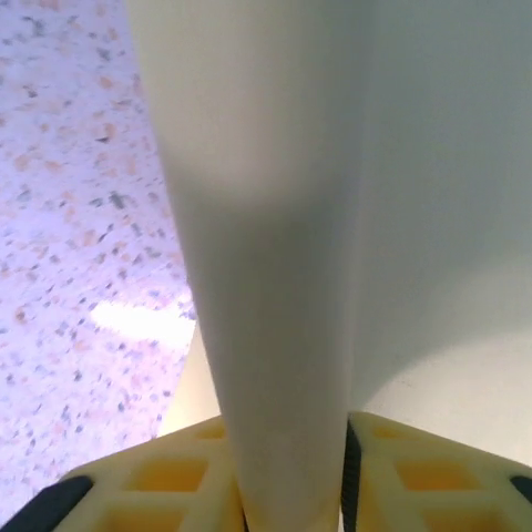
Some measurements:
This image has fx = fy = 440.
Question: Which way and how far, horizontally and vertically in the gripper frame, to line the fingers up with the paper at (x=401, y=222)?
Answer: 2.7 cm to the right / 3.3 cm up

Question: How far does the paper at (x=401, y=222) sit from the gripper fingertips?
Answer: Approx. 5.9 cm

